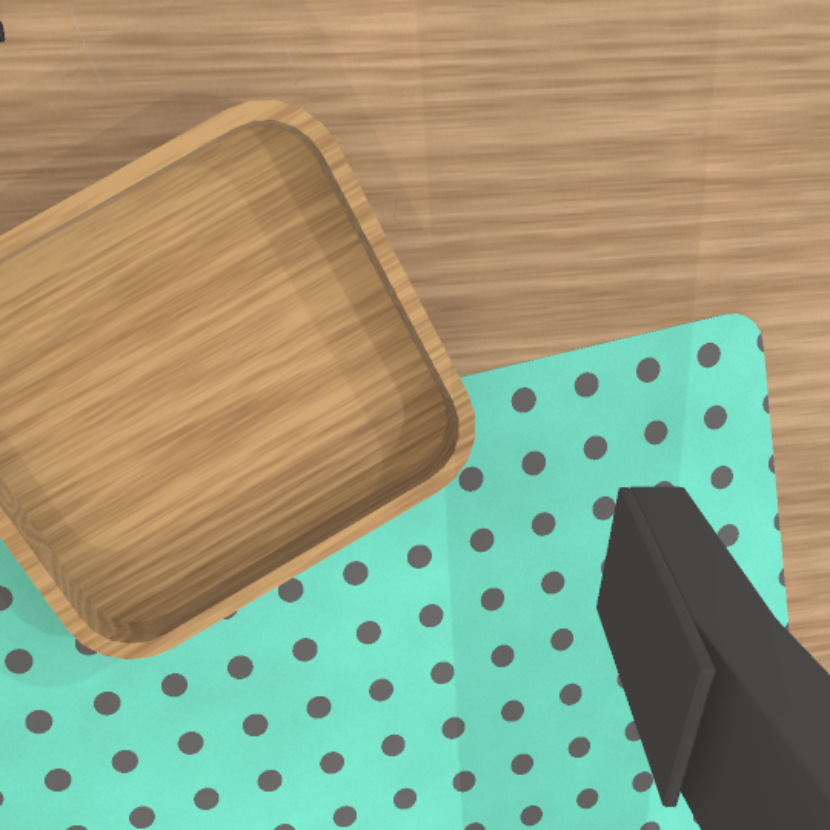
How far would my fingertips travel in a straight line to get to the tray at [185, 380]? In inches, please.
It measures 4.8 in.

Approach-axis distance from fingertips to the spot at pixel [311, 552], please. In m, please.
Something like 0.091 m.

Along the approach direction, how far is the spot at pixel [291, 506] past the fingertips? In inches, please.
Approximately 4.1 in.

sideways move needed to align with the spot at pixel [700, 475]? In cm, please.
11.6 cm to the right.

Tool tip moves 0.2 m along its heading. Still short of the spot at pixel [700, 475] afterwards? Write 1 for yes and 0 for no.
0

